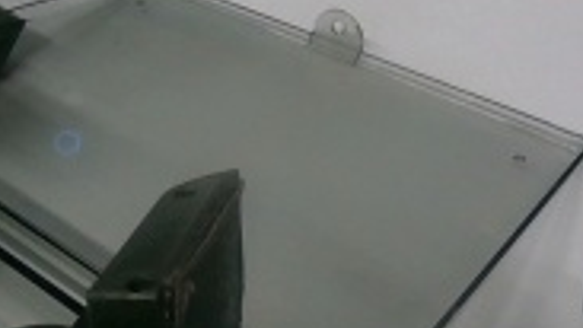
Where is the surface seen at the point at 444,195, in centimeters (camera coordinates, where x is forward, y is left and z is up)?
(19.0, -4.3, -0.9)

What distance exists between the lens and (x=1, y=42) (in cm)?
24.3

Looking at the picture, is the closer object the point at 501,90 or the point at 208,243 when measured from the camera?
the point at 208,243

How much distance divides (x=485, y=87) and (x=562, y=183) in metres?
0.044

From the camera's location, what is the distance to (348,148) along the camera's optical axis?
0.208 meters

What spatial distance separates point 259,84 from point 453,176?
0.074m

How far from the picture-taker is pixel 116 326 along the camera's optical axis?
70mm

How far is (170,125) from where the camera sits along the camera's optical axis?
0.739 ft

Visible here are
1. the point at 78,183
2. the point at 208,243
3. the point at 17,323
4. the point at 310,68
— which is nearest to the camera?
the point at 208,243

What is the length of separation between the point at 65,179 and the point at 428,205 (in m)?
0.110

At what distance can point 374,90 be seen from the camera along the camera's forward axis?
223mm

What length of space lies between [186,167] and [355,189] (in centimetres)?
5.2

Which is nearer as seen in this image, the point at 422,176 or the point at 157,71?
the point at 422,176

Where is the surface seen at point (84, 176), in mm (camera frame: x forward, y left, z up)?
(216, 62, -4)

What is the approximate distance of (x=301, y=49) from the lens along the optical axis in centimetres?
24.2

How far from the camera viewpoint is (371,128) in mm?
212

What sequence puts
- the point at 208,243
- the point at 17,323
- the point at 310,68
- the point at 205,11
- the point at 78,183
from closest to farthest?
1. the point at 208,243
2. the point at 17,323
3. the point at 78,183
4. the point at 310,68
5. the point at 205,11

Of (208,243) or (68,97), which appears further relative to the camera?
(68,97)

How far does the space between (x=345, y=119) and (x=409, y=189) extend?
35 millimetres

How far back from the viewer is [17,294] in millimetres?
187

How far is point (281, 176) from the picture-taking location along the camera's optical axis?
0.204 meters

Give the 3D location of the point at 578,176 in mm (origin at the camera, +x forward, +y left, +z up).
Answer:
(188, -80, -4)
